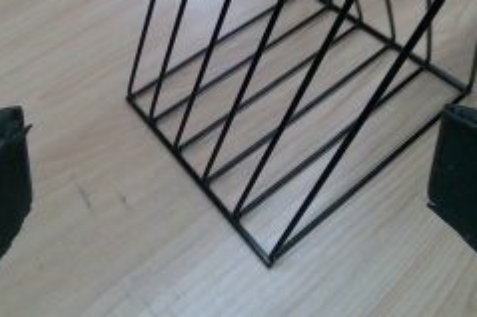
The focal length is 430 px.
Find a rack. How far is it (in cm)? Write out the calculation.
Location: (270, 90)
Edges: (146, 18), (462, 97)
Apparent size = √((462 − 146)² + (97 − 18)²) = 326 px
Real size ≈ 25.4 cm
Depth = focal length × real size / apparent size = 430 × 25.4 / 326 = 33.5 cm
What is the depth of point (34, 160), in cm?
31.2
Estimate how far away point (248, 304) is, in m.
0.24
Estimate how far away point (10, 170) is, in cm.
8.2
